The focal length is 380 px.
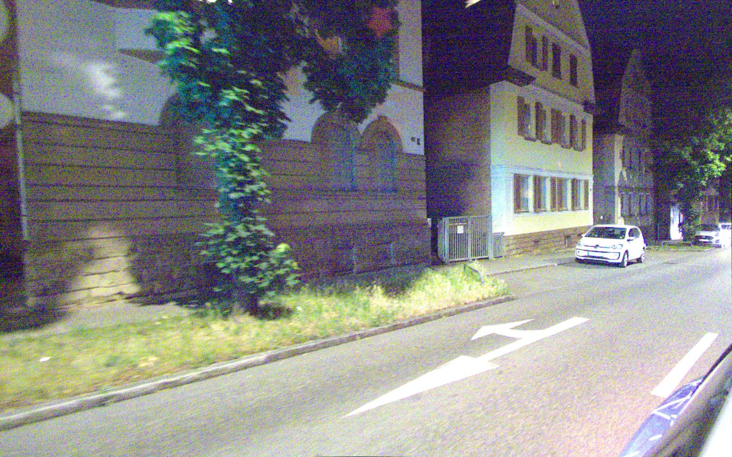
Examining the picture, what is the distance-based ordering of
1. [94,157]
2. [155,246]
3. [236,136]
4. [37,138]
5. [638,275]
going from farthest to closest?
[638,275]
[155,246]
[94,157]
[37,138]
[236,136]

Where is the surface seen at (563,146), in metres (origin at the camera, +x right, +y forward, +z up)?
(9.67, 18.08, 3.60)

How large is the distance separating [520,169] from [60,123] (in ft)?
48.2

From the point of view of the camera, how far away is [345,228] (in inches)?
376

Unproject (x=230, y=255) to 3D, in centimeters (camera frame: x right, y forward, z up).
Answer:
(-171, 495, -39)

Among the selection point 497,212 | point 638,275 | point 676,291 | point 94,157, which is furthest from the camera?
point 497,212

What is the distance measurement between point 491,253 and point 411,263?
4445 mm

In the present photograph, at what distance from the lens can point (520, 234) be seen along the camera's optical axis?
15393 millimetres

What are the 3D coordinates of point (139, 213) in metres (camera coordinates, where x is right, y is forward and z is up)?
(-3.89, 6.66, 0.18)

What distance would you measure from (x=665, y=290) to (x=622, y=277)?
7.06 feet

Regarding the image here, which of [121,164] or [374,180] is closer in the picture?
[121,164]

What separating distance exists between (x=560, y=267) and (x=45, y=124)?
1364cm

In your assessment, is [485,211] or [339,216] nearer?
[339,216]

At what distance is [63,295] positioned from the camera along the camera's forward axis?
5960 millimetres

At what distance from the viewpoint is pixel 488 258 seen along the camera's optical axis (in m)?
14.0

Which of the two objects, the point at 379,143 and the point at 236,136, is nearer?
the point at 236,136

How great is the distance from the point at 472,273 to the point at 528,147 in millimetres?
9139

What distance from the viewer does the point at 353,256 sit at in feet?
32.3

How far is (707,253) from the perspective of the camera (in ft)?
60.6

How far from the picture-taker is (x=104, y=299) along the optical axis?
631cm

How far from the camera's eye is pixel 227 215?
4.95 m

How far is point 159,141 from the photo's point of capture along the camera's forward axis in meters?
6.86

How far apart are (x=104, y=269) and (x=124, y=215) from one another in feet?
3.00
